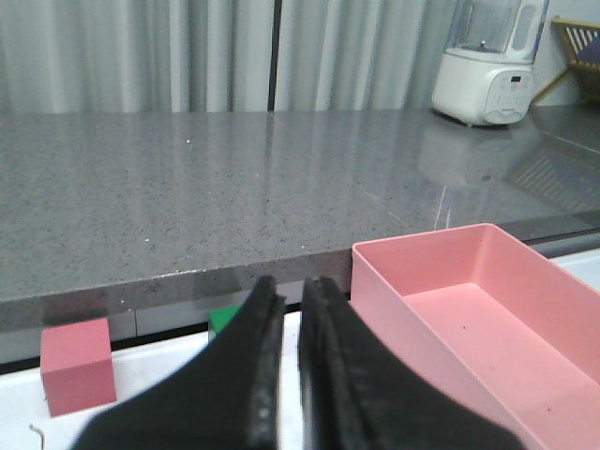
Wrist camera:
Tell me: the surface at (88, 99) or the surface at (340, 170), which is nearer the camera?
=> The surface at (340, 170)
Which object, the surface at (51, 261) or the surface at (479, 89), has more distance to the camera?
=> The surface at (479, 89)
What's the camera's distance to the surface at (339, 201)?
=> Around 70.2 cm
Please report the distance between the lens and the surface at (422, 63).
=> Around 127.8 cm
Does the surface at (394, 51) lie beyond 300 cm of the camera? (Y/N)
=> N
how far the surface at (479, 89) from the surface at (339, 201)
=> Around 61.9 cm
